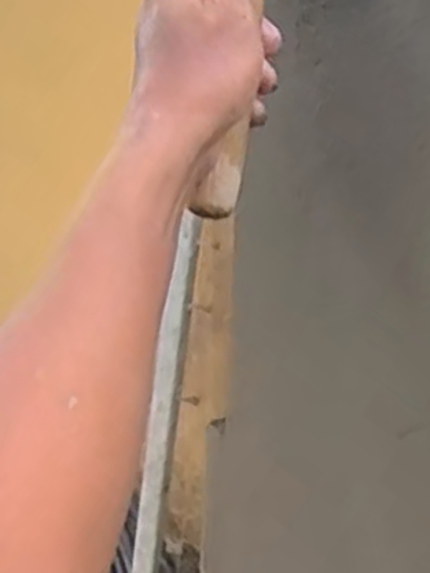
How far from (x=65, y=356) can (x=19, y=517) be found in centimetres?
6.6

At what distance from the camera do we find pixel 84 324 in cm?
34.7

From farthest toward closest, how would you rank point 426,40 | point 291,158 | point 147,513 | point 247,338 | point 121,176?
point 147,513, point 247,338, point 291,158, point 426,40, point 121,176

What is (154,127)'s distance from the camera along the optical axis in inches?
15.06

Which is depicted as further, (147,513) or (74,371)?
(147,513)

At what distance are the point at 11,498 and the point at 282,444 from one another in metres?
0.411

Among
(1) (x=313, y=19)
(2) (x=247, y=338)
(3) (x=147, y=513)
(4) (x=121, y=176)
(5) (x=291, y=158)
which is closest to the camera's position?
(4) (x=121, y=176)

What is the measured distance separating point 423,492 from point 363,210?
193mm

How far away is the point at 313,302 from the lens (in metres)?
0.634

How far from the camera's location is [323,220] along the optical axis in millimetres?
610

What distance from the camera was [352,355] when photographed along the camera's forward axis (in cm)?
61.3

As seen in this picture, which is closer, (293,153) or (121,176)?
(121,176)

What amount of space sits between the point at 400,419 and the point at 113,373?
294 mm

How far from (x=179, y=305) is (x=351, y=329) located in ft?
2.308

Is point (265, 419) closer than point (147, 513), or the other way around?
point (265, 419)

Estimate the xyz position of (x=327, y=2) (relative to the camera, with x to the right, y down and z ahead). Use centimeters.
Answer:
(7.3, -18.6, 55.1)

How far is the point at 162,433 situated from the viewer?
4.422 ft

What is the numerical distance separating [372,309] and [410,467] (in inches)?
4.29

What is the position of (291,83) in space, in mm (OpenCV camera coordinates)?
(54, -144, 595)

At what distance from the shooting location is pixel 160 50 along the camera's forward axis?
404 millimetres

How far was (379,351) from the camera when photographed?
591 millimetres

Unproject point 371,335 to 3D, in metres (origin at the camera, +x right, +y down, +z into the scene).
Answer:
(0.108, 0.034, 0.594)

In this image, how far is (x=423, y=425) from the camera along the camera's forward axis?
0.567 metres
